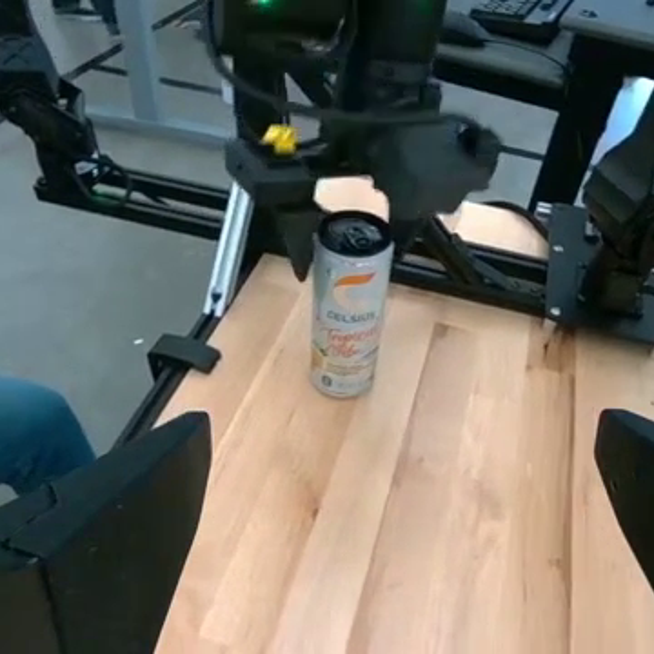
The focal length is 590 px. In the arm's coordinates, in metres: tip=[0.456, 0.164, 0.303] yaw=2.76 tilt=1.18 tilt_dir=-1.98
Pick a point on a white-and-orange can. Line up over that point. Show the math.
White-and-orange can: at (346, 309)
Spot straight below the gripper: below the image
Gap right in the image ≈ -0.004 m
Gap up in the image ≈ 0.259 m
Image right, in the arm's axes = (cos(yaw), sin(yaw)) = (cos(2.76), sin(2.76)) = (-0.928, 0.372)
Image up, in the arm's axes = (-sin(yaw), cos(yaw)) = (-0.372, -0.928)
Move = gap right · image right + gap up · image up = -0.004 · (-0.928, 0.372) + 0.259 · (-0.372, -0.928) = (-0.093, -0.242) m
New position = tip + move = (0.456, 0.164) + (-0.093, -0.242) = (0.363, -0.078) m
Distance to move = √((-0.093)² + (-0.242)²) = 0.259 m
Lined up already (within 0.02 m)? 0.259 ≥ 0.02, so no
